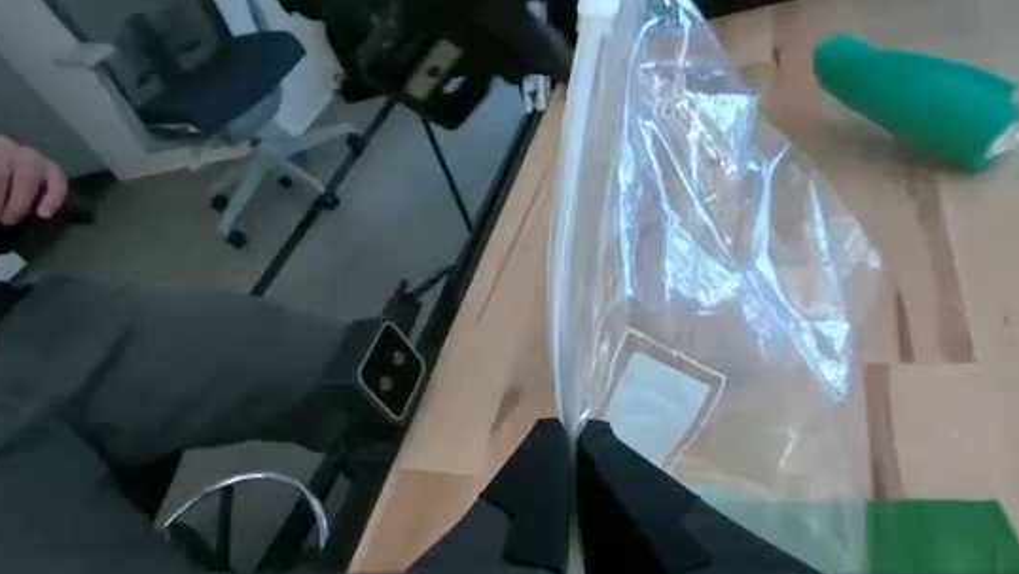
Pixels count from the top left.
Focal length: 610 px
Could you tell me how long the green roll at (944, 103) is in the real world? A rough figure will do.
=> 11 cm.
